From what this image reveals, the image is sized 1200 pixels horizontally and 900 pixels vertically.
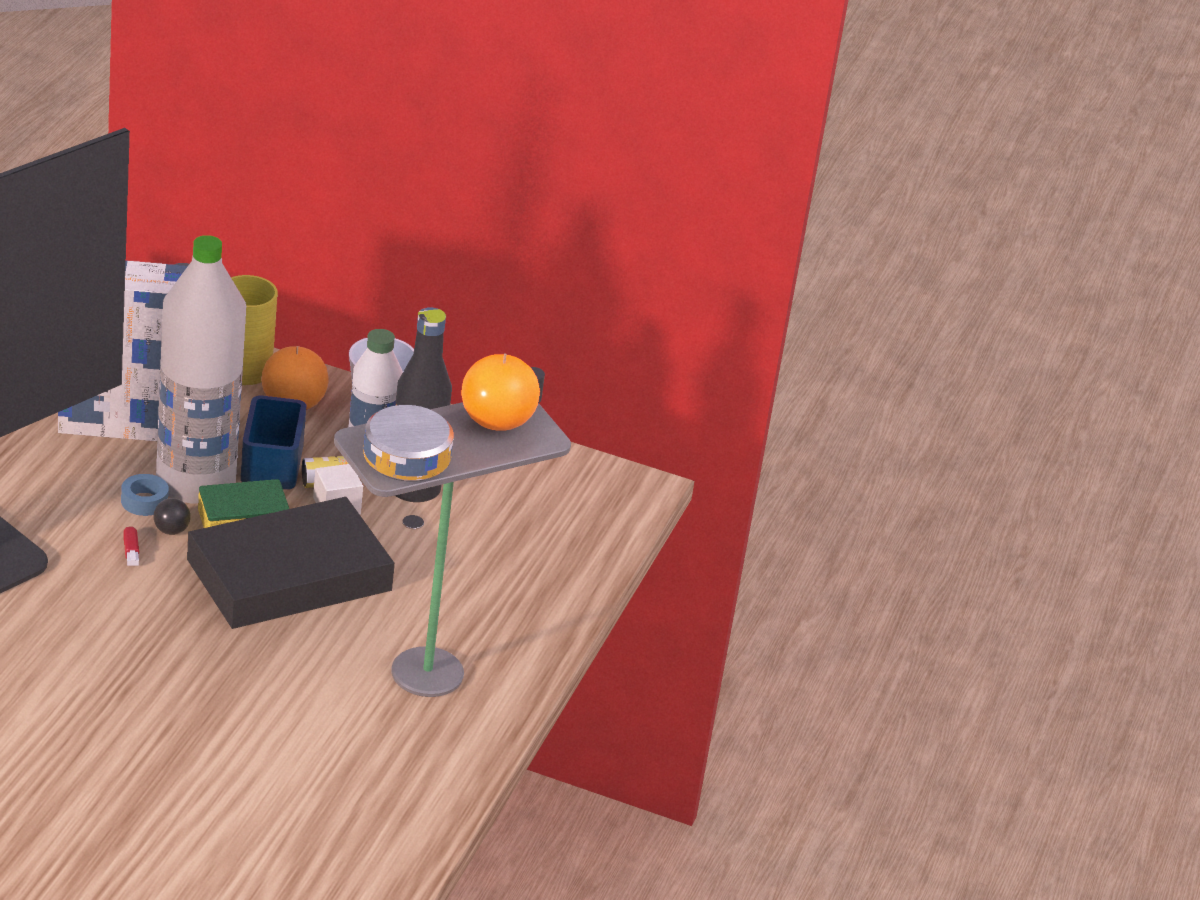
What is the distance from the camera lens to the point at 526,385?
9.697ft

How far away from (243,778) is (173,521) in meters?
0.38

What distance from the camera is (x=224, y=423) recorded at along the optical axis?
3.28 metres

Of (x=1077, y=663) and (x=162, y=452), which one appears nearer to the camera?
(x=162, y=452)

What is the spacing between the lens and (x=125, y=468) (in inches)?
132.62

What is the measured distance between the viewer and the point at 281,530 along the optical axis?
324.8 centimetres

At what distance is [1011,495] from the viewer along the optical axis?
487.0 centimetres

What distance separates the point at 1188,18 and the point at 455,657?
361.5 cm

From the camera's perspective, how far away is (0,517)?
325.7cm

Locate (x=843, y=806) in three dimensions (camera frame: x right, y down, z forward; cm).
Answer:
(33.9, 49.6, 422.4)

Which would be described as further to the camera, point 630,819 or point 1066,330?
point 1066,330

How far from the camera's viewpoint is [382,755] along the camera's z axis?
9.970 ft

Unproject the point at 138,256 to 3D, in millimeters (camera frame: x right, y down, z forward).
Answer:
(-603, -253, 3970)

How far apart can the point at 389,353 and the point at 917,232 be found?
2291 millimetres

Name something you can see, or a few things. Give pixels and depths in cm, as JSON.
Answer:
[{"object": "cube", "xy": [338, 485], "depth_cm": 332.0}, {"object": "can", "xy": [408, 443], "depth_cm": 289.7}]

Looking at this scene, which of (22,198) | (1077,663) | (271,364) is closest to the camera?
(22,198)

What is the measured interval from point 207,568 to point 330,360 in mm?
791

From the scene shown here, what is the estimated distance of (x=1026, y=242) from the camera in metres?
5.51
